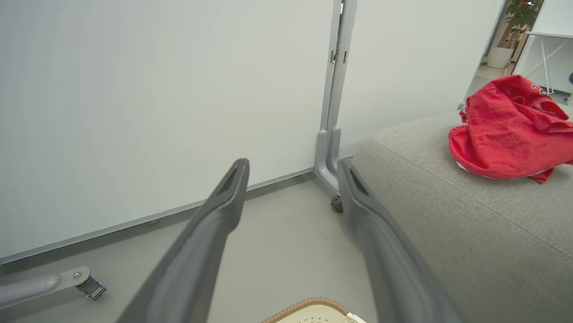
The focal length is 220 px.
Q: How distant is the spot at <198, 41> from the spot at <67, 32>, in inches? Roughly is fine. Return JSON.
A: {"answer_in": 9}
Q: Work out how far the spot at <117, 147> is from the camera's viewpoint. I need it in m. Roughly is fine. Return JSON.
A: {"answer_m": 0.51}
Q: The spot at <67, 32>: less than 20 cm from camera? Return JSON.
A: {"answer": false}
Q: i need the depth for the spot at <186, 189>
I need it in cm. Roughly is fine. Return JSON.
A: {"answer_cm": 65}
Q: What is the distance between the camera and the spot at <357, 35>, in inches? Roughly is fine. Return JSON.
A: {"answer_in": 27}
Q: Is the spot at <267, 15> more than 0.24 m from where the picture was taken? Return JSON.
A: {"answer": true}
